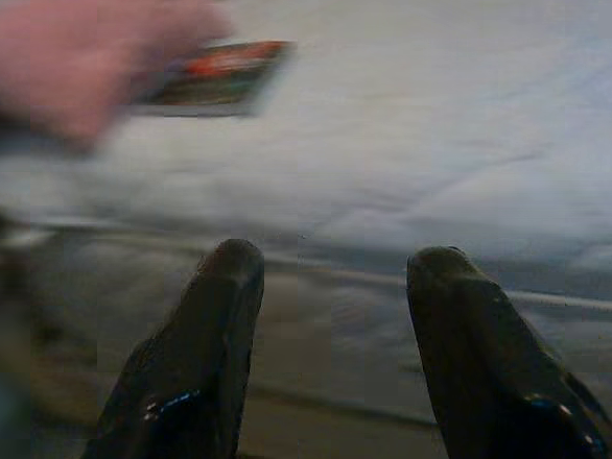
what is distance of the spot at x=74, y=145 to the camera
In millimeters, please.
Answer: roughly 460mm
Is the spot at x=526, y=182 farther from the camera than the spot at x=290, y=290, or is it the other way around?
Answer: the spot at x=290, y=290
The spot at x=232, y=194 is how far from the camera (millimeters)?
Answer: roughly 410mm
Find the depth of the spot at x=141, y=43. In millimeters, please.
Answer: roughly 529mm
